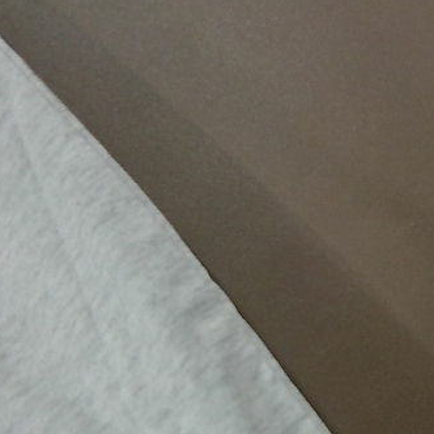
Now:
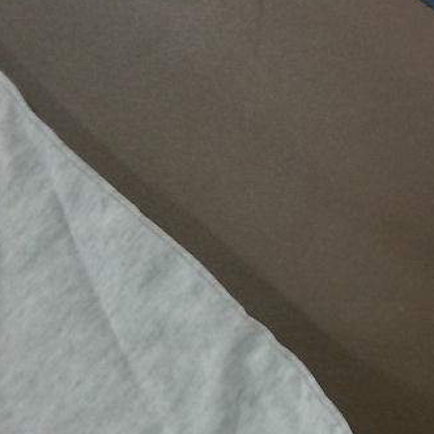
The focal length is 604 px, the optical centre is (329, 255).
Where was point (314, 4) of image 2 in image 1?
out of view
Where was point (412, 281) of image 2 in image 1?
[414, 202]
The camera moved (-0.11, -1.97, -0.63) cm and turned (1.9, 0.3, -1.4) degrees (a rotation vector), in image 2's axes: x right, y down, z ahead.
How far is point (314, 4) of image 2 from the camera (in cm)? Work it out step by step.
Same point in image 1: out of view, so can't triangulate
Estimated depth ≈ 23.1 cm
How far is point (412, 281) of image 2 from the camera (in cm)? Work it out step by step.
Same point in image 1: (414, 202)
Lens distortion: small
Corrected for the turn = (414, 202) rotated by (-1.9, -0.3, 1.4) degrees = (412, 224)
Parallax in y = 224 - 281 = -57 px
Pixels from centre = 224 - 255 = -31 px
Depth = (focal length · move down - pixels from centre · move ahead) / parallax = (604 · (-1.97) - (-31) · (-0.63)) / (-57) = (-1189.88 - 19.53) / (-57) = -1209.41 / (-57) = 21.2 cm
